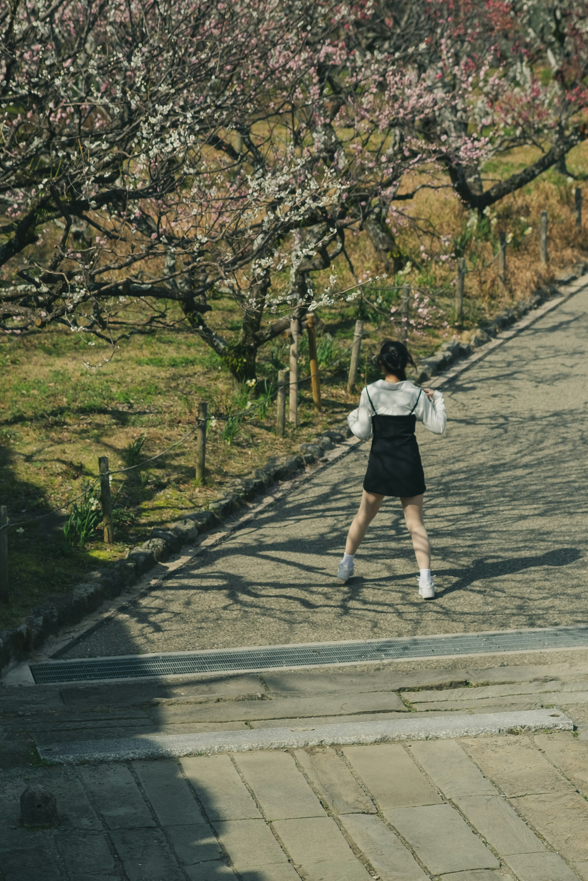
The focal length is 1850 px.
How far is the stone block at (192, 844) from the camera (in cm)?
779.3
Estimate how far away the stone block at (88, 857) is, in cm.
754.3
